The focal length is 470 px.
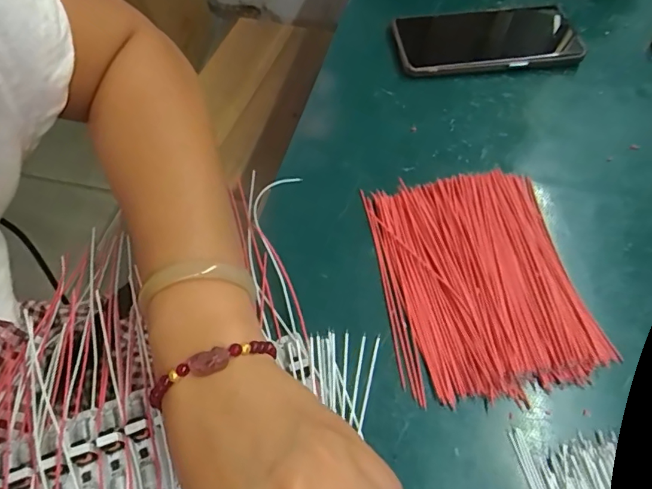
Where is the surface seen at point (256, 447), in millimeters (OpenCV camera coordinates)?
(-28, 81, 186)

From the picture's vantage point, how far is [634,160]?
0.369m

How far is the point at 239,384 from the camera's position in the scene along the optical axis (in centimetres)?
21.1

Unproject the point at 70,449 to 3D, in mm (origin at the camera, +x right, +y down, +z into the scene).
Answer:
(-132, 106, 242)

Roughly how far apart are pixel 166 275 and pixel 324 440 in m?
0.112

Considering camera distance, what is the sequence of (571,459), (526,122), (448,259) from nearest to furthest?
(571,459) < (448,259) < (526,122)

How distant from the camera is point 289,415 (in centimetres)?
20.1

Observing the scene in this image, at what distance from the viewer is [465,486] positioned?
0.811ft

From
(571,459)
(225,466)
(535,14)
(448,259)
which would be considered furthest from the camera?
(535,14)

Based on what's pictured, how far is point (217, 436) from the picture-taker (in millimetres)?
192

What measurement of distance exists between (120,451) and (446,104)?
1.127 ft

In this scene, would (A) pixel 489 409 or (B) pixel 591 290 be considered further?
(B) pixel 591 290

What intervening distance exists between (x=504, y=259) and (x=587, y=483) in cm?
13.2

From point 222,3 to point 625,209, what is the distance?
153.8 centimetres

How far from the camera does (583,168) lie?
36.2 centimetres

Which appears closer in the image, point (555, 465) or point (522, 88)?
point (555, 465)

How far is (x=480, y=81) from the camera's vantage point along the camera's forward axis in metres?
0.414

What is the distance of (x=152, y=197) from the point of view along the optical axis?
0.263 m

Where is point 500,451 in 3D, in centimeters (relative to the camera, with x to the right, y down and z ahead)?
(9.6, 11.4, 25.8)

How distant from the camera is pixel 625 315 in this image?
298 mm

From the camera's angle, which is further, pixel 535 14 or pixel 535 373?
pixel 535 14

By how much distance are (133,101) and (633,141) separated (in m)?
0.377

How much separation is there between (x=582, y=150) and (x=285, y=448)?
32.6 cm
